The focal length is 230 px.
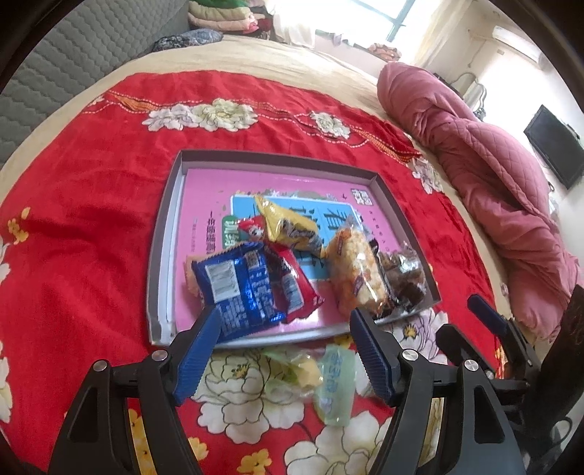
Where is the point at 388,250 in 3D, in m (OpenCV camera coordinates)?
(0.136, 0.001, 0.281)

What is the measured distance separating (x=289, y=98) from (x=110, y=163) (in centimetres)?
41.3

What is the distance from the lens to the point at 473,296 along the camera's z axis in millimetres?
166

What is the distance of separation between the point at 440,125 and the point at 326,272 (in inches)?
27.54

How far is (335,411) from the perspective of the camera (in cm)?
15.8

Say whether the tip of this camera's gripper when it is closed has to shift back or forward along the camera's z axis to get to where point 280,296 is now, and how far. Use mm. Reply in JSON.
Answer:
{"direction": "forward", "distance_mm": 57}

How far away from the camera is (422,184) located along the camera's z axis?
43.0 cm

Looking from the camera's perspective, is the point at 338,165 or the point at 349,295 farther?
the point at 338,165

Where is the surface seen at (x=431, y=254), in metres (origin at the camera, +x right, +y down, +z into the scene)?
(0.240, 0.007, 0.321)

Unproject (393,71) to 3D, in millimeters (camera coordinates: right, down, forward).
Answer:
(375, -633, 540)

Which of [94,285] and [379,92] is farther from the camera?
[379,92]

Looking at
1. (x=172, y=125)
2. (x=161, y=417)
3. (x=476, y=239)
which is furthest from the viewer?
(x=476, y=239)

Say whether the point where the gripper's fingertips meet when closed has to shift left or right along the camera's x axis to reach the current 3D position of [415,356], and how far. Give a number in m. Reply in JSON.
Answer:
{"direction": "right", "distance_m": 0.050}

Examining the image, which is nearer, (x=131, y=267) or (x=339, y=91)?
(x=131, y=267)

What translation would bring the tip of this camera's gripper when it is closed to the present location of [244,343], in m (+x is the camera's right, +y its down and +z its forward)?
(-0.030, 0.031, 0.018)

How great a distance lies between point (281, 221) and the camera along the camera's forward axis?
162 millimetres

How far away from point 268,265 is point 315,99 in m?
0.515

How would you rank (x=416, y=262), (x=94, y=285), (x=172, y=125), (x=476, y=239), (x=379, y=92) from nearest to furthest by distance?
(x=94, y=285) → (x=416, y=262) → (x=172, y=125) → (x=476, y=239) → (x=379, y=92)

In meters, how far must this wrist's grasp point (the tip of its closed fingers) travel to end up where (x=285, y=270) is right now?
0.063

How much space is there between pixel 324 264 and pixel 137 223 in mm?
202

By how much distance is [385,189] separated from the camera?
1.051 feet

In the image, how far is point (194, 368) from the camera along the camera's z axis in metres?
0.077

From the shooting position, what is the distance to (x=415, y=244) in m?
0.270

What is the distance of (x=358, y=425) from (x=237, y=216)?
249mm

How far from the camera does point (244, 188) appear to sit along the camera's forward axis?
26.8cm

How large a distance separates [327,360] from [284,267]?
9.2 centimetres

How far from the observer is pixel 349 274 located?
0.638 ft
